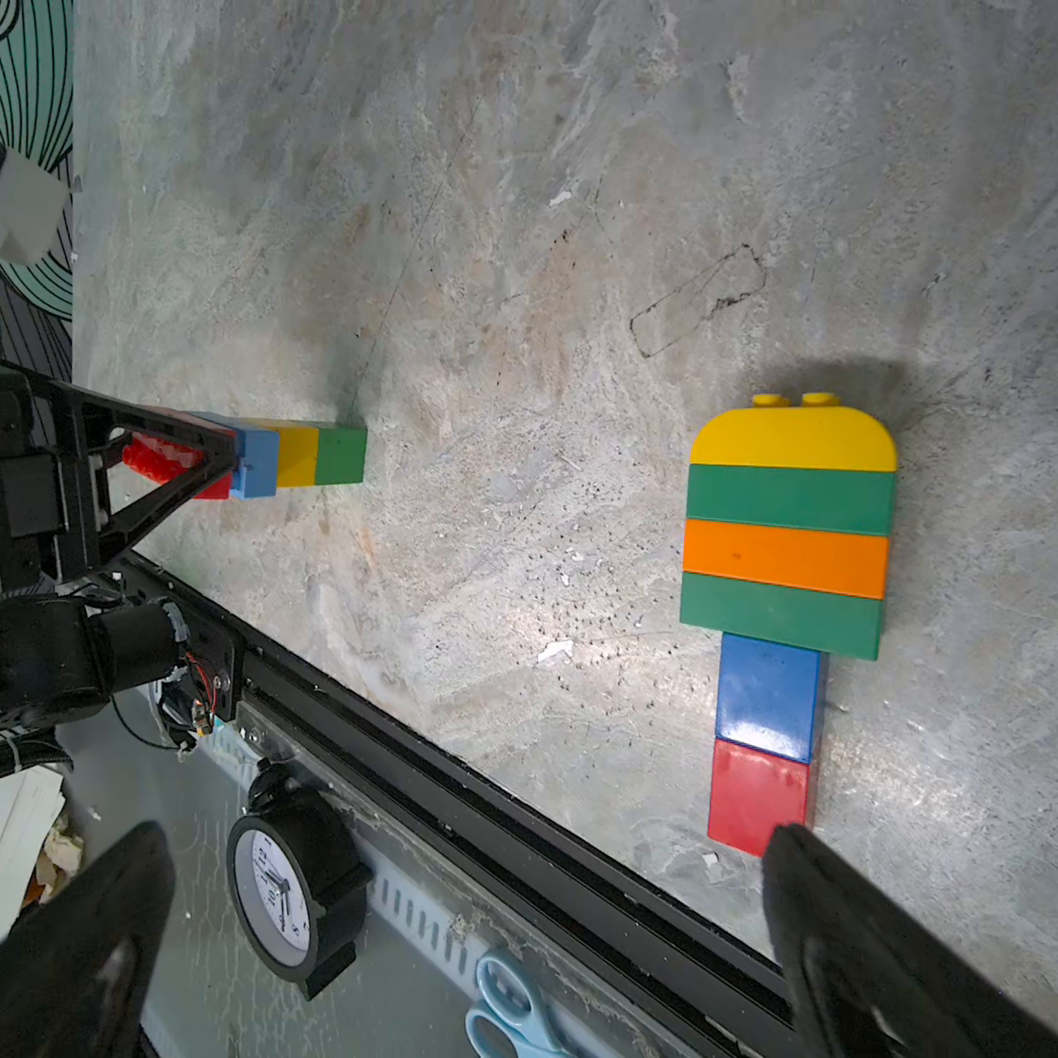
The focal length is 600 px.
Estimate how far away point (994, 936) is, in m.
0.204
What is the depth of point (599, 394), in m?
0.277
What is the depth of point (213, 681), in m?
0.480
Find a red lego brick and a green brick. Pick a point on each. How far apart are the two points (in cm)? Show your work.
Red lego brick: at (758, 791), depth ≈ 21.8 cm
Green brick: at (764, 611), depth ≈ 21.2 cm
Difference in the image plane ≈ 6.2 cm
Depth difference = 21.8 - 21.2 = 0.6 cm
Straight-line distance = sqrt(difference in the image plane^2 + depth difference^2) = sqrt(6.2^2 + 0.6^2) = 6.2 cm
